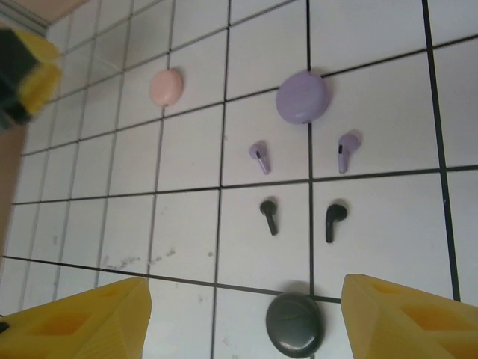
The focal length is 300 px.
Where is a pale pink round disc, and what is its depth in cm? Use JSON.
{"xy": [166, 84], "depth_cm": 37.5}
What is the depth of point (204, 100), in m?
0.36
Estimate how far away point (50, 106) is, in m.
0.58
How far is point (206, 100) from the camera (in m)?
0.35
